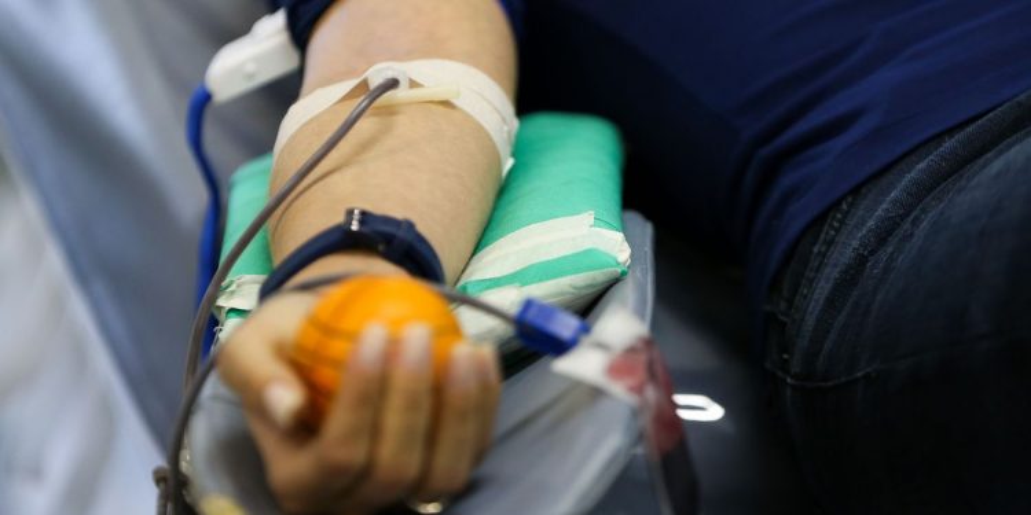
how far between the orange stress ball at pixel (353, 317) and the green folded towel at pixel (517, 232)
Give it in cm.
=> Best guess: 18.8 cm.
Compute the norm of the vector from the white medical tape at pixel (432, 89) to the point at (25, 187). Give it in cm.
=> I get 33.0 cm.
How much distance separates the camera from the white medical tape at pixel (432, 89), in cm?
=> Maybe 74.1 cm.
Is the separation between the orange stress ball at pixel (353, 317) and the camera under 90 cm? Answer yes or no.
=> yes
